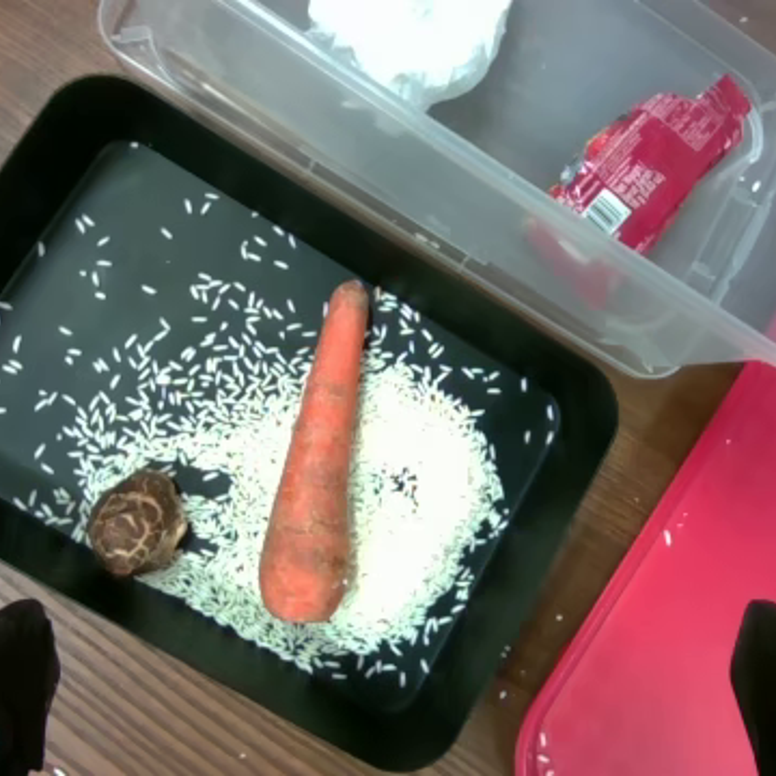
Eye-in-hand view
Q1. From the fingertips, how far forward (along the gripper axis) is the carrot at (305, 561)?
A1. About 14.7 cm.

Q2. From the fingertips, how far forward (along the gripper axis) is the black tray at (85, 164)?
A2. About 25.2 cm.

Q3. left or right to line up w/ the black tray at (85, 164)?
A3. Left.

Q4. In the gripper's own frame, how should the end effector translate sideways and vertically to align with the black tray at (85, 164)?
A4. 14.0 cm to the left, 2.6 cm up.

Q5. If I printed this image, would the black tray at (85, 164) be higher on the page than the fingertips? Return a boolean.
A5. True.

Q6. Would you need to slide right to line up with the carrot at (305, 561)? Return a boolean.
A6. False

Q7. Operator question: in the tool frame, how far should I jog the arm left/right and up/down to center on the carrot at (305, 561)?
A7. 3.7 cm to the left, 11.0 cm down.

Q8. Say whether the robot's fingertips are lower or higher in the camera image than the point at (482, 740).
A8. Higher.

